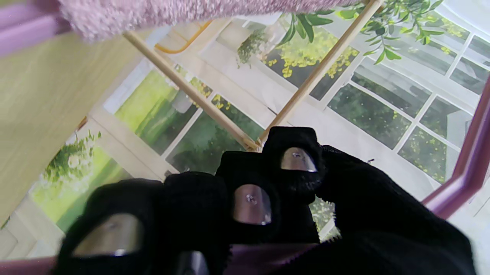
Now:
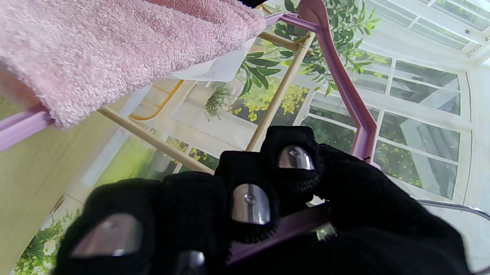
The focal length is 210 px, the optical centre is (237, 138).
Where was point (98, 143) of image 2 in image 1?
[122, 71]
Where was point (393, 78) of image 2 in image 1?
[461, 59]
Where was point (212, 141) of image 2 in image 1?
[238, 92]
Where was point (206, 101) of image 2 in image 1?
[240, 45]
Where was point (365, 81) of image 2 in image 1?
[427, 55]
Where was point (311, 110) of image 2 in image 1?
[353, 78]
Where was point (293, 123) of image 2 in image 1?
[329, 89]
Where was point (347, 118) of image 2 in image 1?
[392, 95]
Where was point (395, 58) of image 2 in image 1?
[474, 33]
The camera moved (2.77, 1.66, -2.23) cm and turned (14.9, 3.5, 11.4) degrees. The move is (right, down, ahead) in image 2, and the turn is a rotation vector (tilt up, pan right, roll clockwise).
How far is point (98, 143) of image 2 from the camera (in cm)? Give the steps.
Match in image 1: (122, 71)
Lens distortion: small
Corrected for the turn = (122, 71) rotated by (-14.9, -3.5, -11.4) degrees = (103, 151)
Disparity in y = 151 - 143 = 8 px, too small to triangulate
Estimated depth: about 53.4 cm
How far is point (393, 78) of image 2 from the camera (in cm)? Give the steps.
Match in image 1: (461, 59)
Lens distortion: too large to triangulate
Estimated depth: about 59.2 cm
